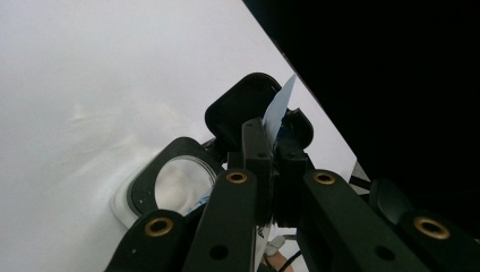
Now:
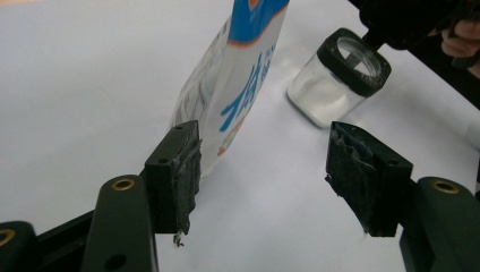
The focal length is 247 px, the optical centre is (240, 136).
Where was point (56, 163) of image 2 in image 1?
out of view
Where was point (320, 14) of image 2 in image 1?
[206, 39]
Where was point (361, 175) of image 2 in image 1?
on the gripper
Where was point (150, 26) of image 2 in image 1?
out of view
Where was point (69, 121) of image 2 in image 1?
out of view
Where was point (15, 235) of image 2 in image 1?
on the gripper
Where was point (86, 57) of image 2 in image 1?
out of view
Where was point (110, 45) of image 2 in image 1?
out of view
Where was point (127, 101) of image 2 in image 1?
out of view
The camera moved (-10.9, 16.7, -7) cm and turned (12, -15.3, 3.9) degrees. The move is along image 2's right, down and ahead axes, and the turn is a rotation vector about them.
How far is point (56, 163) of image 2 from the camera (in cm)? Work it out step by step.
In image 1: out of view, so can't triangulate
Depth ~ 17.6 cm
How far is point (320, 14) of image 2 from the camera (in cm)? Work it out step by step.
In image 1: (206, 39)
Lens distortion: small
Corrected for the turn = (206, 39) rotated by (-12, 15.3, -3.9) degrees = (268, 96)
Parallax in y = 96 - 14 = 82 px
Pixels from centre = 96 - 136 = -40 px
Depth = (focal length * move down - pixels from centre * move ahead) / parallax = (247 * 16.7 - (-40) * (-7)) / 82 = (4124.9 - 280) / 82 = 3844.9 / 82 = 46.9 cm
